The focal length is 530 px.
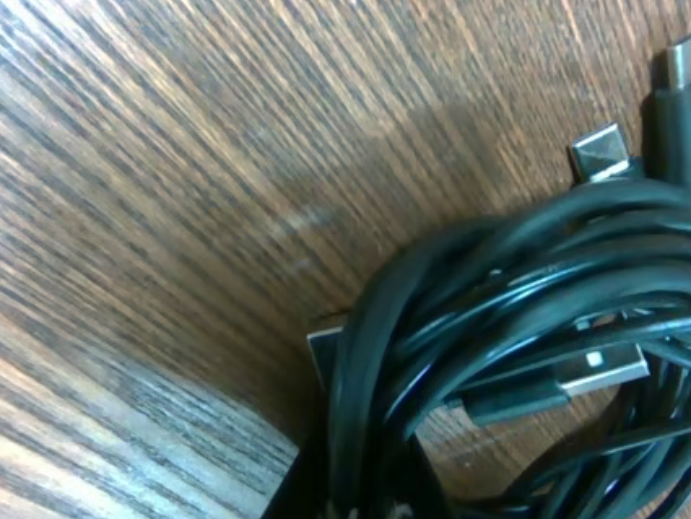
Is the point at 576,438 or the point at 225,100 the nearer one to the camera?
the point at 225,100

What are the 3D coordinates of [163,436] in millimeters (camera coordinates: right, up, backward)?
(-30, -29, -86)

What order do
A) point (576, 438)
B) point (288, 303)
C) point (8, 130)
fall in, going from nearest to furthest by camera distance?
1. point (8, 130)
2. point (288, 303)
3. point (576, 438)

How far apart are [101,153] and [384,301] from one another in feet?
0.139

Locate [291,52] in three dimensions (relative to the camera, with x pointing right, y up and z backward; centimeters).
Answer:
(-0.7, 2.6, -6.7)

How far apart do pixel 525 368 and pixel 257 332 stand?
4.2 cm

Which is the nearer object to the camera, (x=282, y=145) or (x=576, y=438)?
(x=282, y=145)

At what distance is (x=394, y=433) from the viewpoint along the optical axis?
79 mm

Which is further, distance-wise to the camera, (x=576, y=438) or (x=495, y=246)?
(x=576, y=438)

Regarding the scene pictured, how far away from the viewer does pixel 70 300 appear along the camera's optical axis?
0.236 feet

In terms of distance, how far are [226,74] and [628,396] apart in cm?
10.0

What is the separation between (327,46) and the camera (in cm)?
6.8

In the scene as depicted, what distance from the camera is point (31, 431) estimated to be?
79mm

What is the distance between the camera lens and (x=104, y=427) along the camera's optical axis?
3.23 inches

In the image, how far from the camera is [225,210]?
0.241ft

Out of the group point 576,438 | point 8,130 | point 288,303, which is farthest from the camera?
point 576,438

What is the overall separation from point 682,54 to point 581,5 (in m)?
0.021

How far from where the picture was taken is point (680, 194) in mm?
85

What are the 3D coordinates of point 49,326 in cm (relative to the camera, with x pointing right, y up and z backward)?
(-4.0, -0.9, -7.3)

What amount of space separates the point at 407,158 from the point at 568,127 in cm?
2.9

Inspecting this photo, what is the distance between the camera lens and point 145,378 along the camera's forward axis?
81 millimetres

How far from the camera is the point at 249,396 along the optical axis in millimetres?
88

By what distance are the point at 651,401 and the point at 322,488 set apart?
0.073 meters
